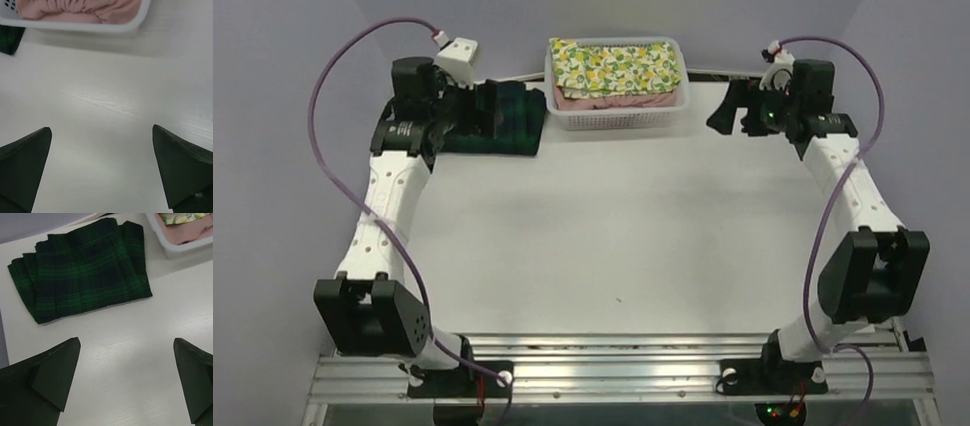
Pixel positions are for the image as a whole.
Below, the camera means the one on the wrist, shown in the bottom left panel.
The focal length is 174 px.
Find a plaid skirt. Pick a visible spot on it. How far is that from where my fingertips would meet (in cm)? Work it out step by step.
Where the fingertips would meet: pixel (126, 340), depth ≈ 14.9 cm
Plaid skirt: pixel (85, 268), depth ≈ 40.7 cm
Forward = object depth − fingertip depth = 40.7 − 14.9 = 25.8 cm
Right of the fingertips ≈ -10.6 cm
Down from the fingertips ≈ -14.2 cm
Distance = √(forward² + right² + down²) = √(25.8² + (-10.6)² + (-14.2)²) = 31.3 cm
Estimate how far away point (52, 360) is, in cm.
10.1
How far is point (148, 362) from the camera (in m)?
0.407
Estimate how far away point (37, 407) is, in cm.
8.6
